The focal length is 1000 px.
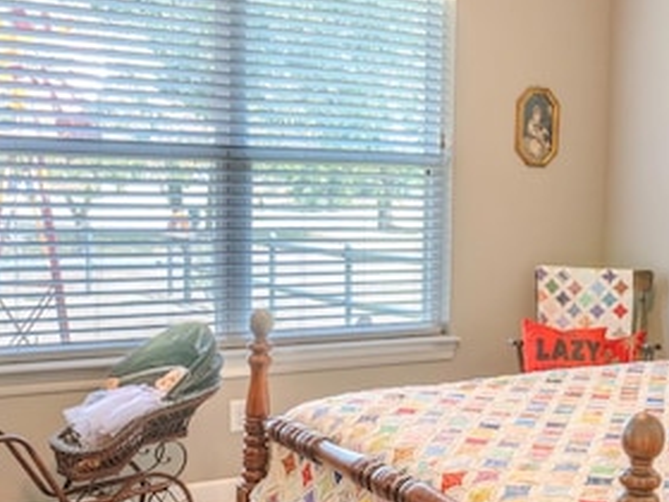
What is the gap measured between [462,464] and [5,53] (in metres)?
2.38

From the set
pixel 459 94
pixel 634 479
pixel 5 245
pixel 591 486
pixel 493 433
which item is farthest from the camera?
pixel 459 94

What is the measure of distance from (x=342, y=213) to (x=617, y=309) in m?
1.26

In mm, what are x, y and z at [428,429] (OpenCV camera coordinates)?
(226, 426, 2361)

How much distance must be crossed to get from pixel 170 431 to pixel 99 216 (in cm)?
89

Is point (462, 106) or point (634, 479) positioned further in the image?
point (462, 106)

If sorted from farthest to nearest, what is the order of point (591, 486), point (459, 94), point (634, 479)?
point (459, 94) → point (591, 486) → point (634, 479)

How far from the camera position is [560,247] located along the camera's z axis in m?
4.63

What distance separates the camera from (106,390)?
140 inches

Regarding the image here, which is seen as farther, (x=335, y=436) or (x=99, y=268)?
(x=99, y=268)

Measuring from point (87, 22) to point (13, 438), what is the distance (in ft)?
4.82

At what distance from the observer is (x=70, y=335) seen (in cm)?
381

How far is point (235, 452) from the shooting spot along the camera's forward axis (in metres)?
4.05

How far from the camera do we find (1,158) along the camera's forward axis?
12.1ft

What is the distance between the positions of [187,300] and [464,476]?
2.14 metres

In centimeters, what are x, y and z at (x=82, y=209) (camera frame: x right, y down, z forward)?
(-89, -15, 380)

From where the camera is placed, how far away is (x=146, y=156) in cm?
387

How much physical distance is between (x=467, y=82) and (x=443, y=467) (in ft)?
8.60

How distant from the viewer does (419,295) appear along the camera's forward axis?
4.40 meters

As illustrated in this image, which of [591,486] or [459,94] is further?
[459,94]

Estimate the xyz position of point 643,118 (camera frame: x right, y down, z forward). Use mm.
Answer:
(1424, -615, 4465)

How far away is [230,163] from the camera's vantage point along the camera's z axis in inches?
158

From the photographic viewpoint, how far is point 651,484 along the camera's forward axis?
1.48 meters
